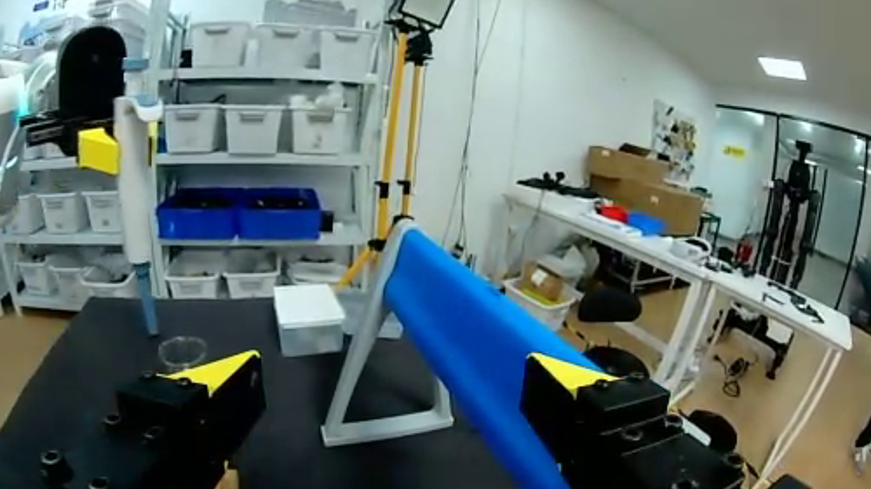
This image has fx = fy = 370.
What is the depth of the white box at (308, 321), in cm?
56.9
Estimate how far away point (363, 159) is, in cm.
181.5
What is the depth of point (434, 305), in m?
0.252
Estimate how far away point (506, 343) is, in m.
0.178
